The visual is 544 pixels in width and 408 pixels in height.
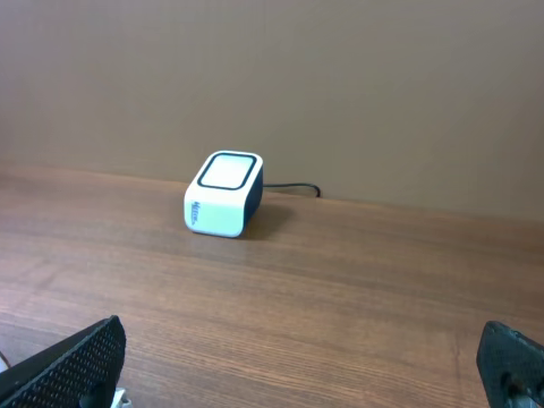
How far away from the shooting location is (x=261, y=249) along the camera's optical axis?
488 millimetres

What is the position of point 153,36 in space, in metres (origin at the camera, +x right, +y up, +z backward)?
(-0.192, 0.273, -0.613)

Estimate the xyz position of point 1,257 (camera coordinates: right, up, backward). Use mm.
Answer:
(-336, -67, -484)

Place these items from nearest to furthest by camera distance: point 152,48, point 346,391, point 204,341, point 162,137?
point 346,391
point 204,341
point 152,48
point 162,137

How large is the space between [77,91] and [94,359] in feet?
2.399

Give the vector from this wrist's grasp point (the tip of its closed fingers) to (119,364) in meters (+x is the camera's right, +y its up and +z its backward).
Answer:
(-0.046, -0.007, -0.002)

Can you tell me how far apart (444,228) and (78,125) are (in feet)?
2.243

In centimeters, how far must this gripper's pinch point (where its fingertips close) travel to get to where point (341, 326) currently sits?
28.1

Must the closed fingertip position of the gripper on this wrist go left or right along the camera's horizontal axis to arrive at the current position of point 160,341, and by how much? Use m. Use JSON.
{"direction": "left", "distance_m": 0.109}

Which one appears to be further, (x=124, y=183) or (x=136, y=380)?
(x=124, y=183)

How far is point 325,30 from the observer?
52.8cm

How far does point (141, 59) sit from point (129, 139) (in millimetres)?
152

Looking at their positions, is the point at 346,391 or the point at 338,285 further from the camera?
the point at 338,285

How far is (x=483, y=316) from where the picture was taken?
0.359 m

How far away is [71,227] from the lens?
55.6 centimetres

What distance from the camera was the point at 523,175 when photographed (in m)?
0.524

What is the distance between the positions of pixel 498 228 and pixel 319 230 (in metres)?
0.273

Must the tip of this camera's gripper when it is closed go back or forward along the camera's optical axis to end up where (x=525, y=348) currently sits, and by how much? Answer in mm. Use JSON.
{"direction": "back", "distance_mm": 22}

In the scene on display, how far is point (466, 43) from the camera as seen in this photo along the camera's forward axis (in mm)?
480

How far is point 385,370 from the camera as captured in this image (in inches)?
12.08

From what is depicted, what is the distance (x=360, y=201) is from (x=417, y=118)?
0.538ft

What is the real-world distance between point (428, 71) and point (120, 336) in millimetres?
537

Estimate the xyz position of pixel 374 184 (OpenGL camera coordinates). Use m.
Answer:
(0.172, 0.033, -0.602)

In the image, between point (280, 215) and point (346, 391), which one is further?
point (280, 215)

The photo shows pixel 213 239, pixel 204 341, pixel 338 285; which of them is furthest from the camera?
pixel 213 239

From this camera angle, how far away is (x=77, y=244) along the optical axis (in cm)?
51.2

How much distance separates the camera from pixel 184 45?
60.3 centimetres
